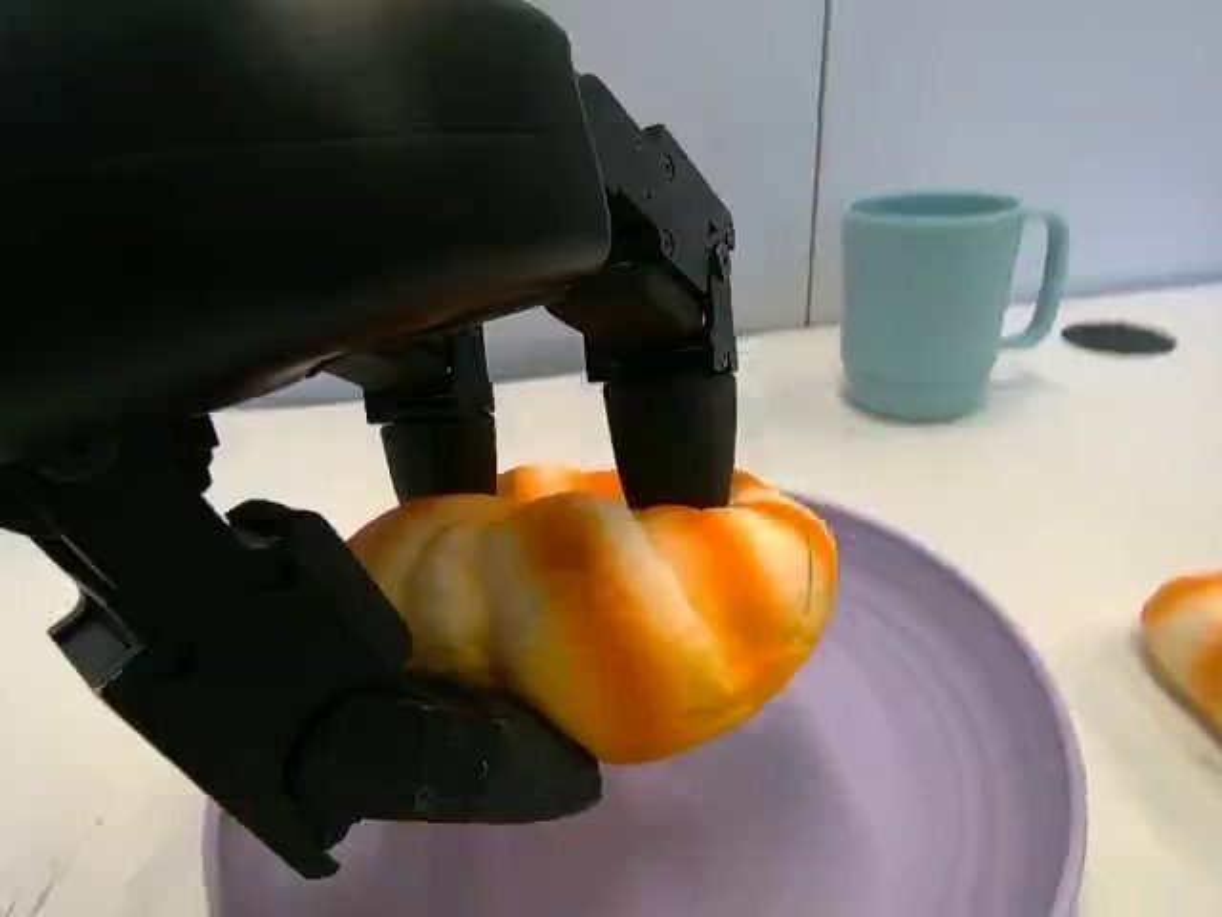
For a 5cm opening, is the mug narrow enough?
Answer: nope
Which one is closer to the lens, the plate or the mug, in this image?
Answer: the plate
